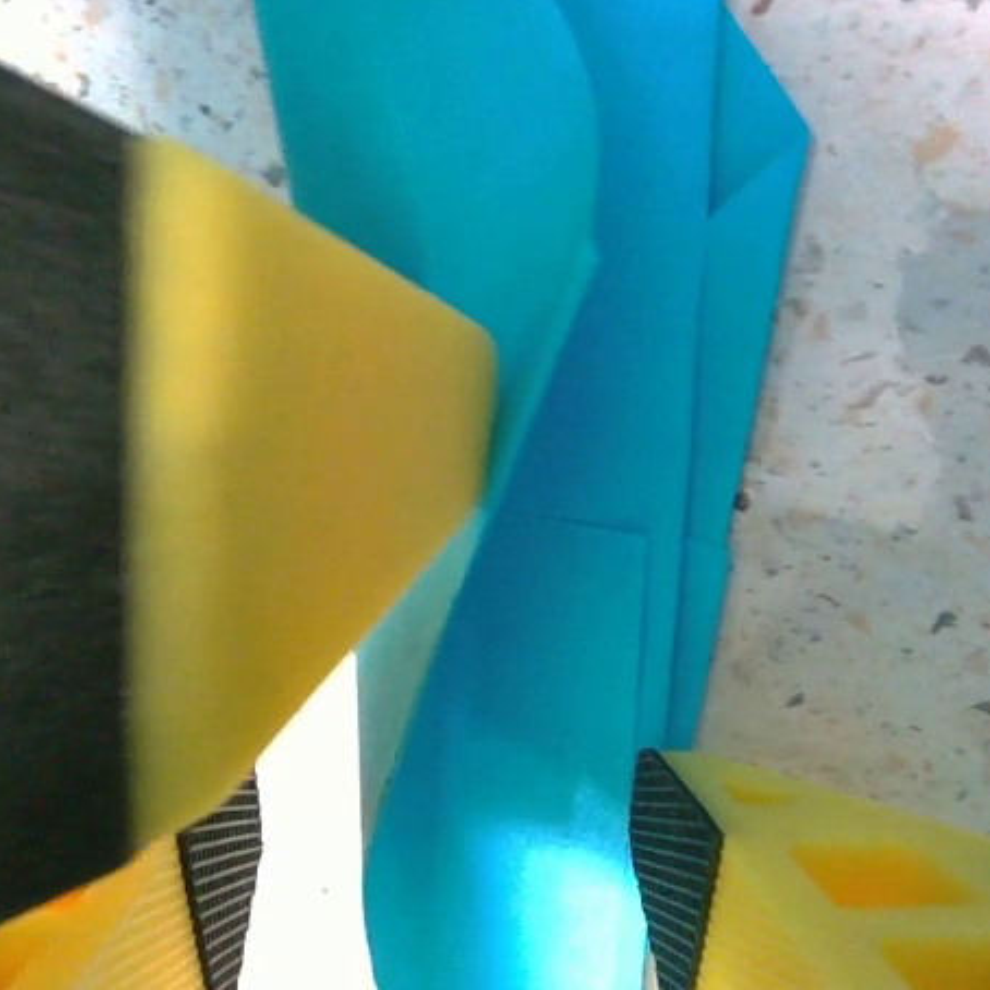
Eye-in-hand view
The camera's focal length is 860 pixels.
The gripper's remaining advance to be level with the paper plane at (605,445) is 1.8 cm.
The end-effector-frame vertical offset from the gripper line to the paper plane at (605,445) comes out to 3.3 cm up.
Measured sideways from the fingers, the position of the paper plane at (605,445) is 1.7 cm to the right.
